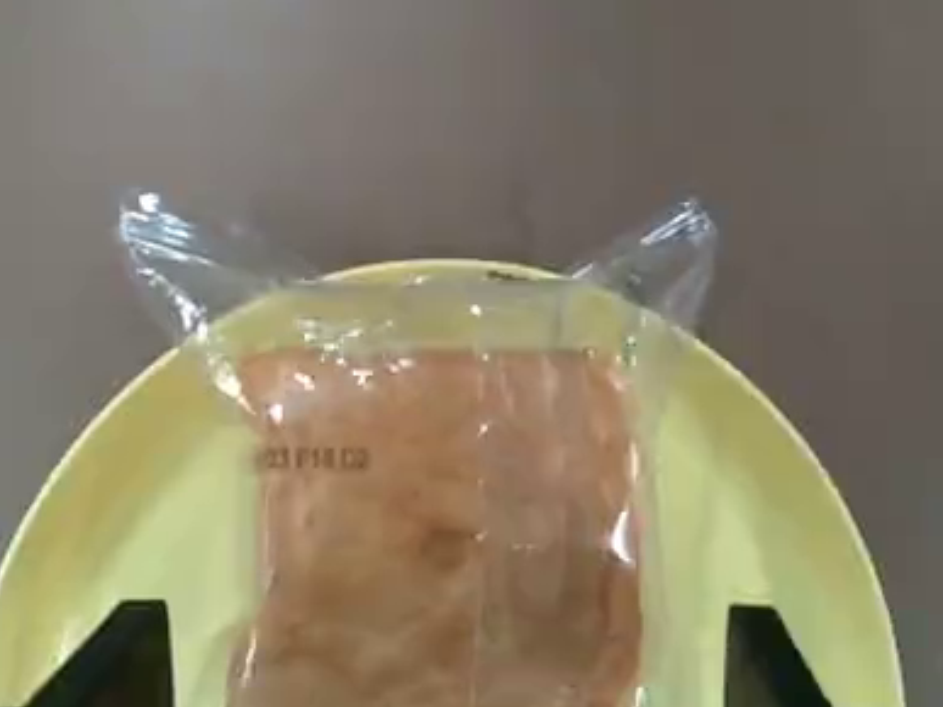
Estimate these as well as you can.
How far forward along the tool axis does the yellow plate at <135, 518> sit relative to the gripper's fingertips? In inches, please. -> 1.8 in or so.
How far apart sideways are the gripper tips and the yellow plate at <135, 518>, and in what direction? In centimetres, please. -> Best guess: 7.2 cm left.
